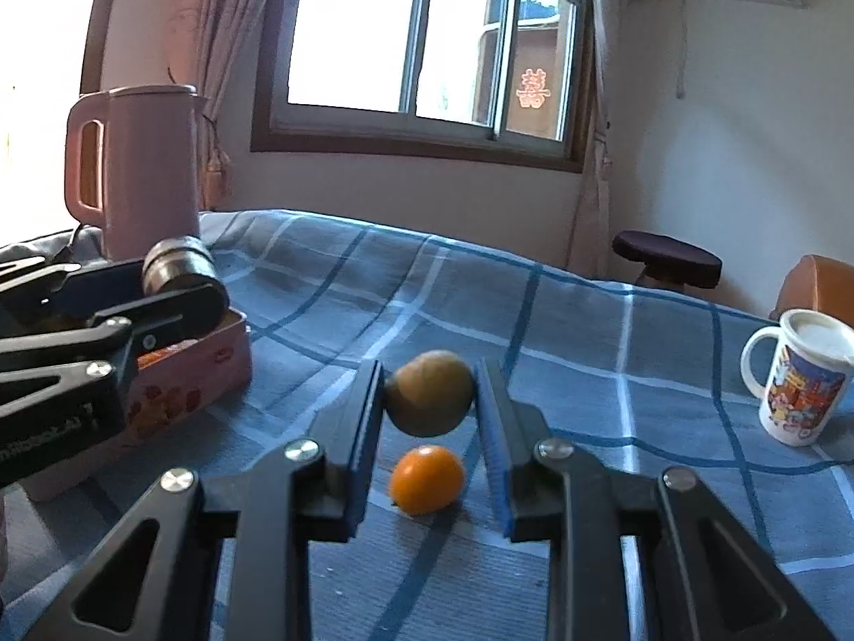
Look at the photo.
1. Which of the two, the round yellow-brown fruit at pixel (428, 396) or the orange at pixel (428, 479), is physically smaller?
The round yellow-brown fruit.
2. Which way along the image's horizontal axis does the orange at pixel (428, 479) need to go to meet the pink electric kettle? Reply with left or right.
Left.
3. To bring the pink electric kettle to the round yellow-brown fruit at pixel (428, 396), should the robot move it toward the left or the right side of the image?
Right.
4. To be at the orange at pixel (428, 479), must the pink electric kettle go farther from the camera or closer to it?
Closer.
5. To get the pink electric kettle over to the round yellow-brown fruit at pixel (428, 396), would it have to move closer to the camera or farther from the camera?
Closer.
6. Looking at the picture, is the pink electric kettle down or up from the round yellow-brown fruit at pixel (428, 396)? Just say which.
Up.
7. With the pink electric kettle as the fixed target, is the orange at pixel (428, 479) moved down or up in the image?
Up.
